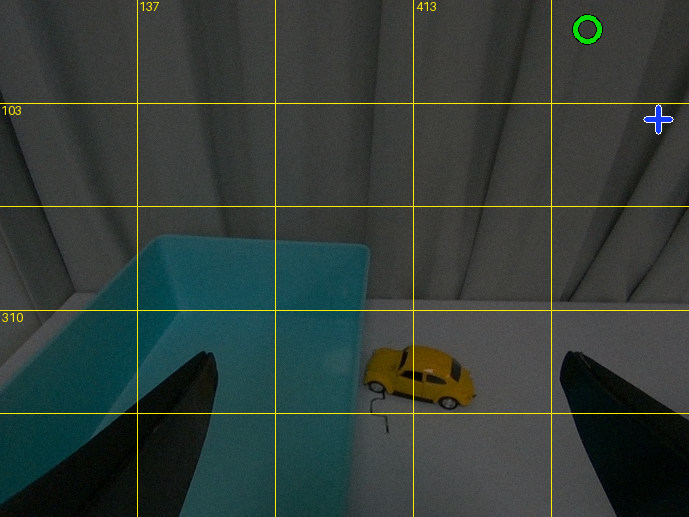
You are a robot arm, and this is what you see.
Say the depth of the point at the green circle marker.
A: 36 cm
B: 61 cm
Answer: A
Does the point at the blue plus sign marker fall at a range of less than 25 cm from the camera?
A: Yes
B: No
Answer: B
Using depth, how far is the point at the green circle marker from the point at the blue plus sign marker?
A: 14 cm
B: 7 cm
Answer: A
